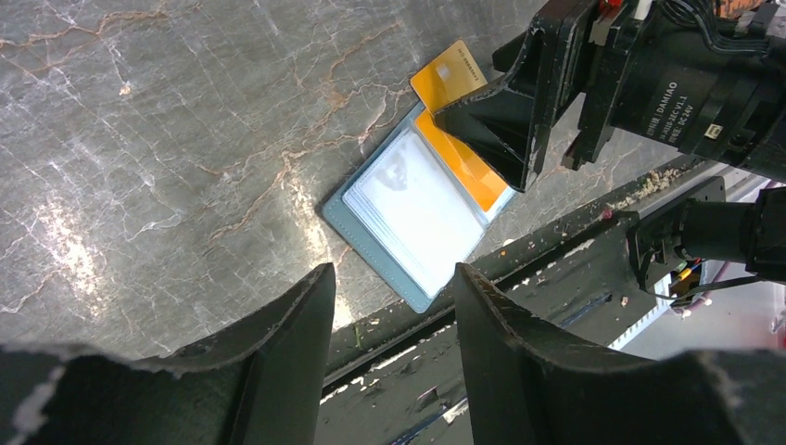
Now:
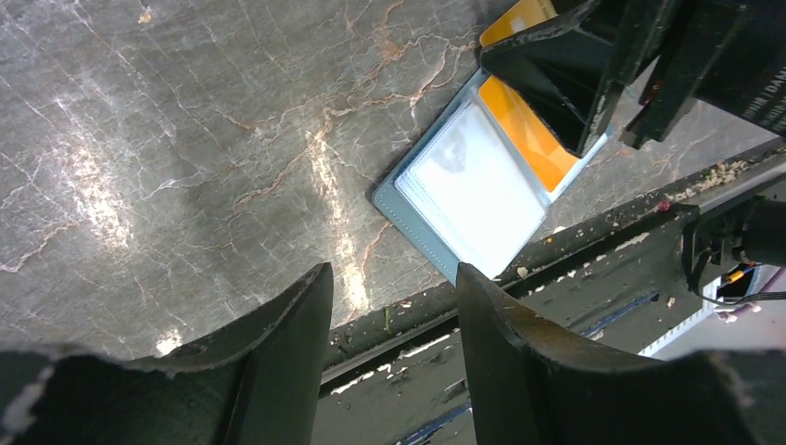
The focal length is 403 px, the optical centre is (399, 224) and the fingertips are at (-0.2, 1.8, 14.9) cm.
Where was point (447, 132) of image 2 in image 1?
[388, 154]
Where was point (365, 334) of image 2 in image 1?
[338, 352]
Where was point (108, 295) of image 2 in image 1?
[99, 328]
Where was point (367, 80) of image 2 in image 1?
[319, 125]
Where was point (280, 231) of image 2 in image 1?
[251, 261]
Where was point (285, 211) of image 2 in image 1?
[255, 243]
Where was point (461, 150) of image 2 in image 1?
[402, 171]
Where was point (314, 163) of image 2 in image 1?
[277, 199]
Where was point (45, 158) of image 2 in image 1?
[42, 212]
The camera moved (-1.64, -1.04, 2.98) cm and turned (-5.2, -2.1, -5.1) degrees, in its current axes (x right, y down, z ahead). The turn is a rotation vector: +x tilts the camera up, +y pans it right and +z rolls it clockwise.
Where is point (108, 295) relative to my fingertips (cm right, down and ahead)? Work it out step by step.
Same point in image 1: (99, 328)
Lens distortion: small
Corrected for the turn = (99, 328) rotated by (5.2, 2.1, 5.1) degrees = (120, 263)
Disparity in y = 263 - 295 = -32 px
Pixels from centre = 263 - 224 = 39 px
Depth = (focal length · move down - pixels from centre · move ahead) / disparity = (403 · (-1.04) - 39 · 2.98) / (-32) = (-419.12 - 116.22) / (-32) = -535.34 / (-32) = 16.7 cm
Right of the camera ≈ -12.2 cm
Down from the camera ≈ 3.0 cm
Offset = (right, down, depth) - fingertips = (-12.2, 3.0, 16.7) - (-0.2, 1.8, 14.9) = (-12.0, 1.2, 1.8) cm
Is that point where the fingertips would close? no
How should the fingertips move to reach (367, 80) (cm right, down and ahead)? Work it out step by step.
Same point in image 1: (319, 125)
Lens distortion: small
Corrected for the turn = (319, 125) rotated by (5.2, 2.1, 5.1) degrees = (343, 80)
Disparity in x = 343 - 367 = -24 px
Pixels from centre = 343 - 399 = -56 px
Depth = (focal length · move right - pixels from centre · move ahead) / disparity = (403 · (-1.64) - (-56) · 2.98) / (-24) = (-660.92 - (-166.88)) / (-24) = -494.04 / (-24) = 20.6 cm
Right of the camera = (x - centre x) · depth / focal length = (367 - 399) · 20.6 / 403 = -1.6 cm
Down from the camera = (y - centre y) · depth / focal length = (80 - 224) · 20.6 / 403 = -7.4 cm
Offset = (right, down, depth) - fingertips = (-1.6, -7.4, 20.6) - (-0.2, 1.8, 14.9) = (-1.4, -9.2, 5.7) cm
Is that point where the fingertips would close? no
